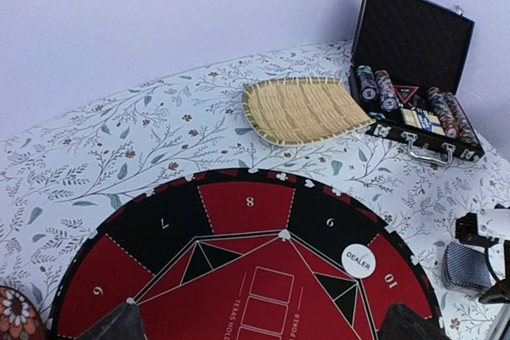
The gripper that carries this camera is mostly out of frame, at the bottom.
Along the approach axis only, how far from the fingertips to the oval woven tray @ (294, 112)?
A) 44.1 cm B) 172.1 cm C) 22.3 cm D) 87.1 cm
A
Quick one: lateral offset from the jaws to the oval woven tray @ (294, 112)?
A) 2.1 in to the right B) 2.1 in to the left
A
